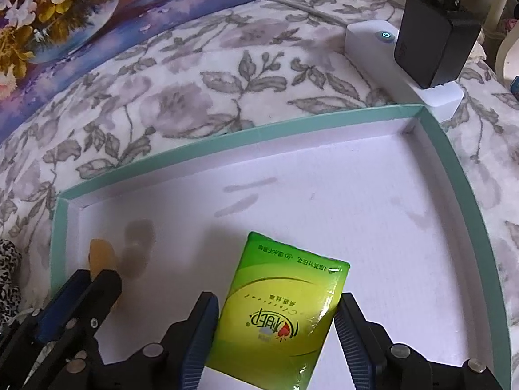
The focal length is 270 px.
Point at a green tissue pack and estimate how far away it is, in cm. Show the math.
Location: (286, 304)
Edge pixels: (225, 300), (328, 333)
Size in the image = sqrt((328 - 225)^2 + (333 - 300)^2) = 108 px
Physical size: about 4.5 cm
Depth = focal length * physical size / size in the image = 270 * 4.5 / 108 = 11.2 cm
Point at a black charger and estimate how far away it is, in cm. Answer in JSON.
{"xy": [432, 42], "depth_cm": 12.2}
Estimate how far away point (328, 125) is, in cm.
17.0
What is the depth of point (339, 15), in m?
0.24
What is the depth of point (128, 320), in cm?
16.5
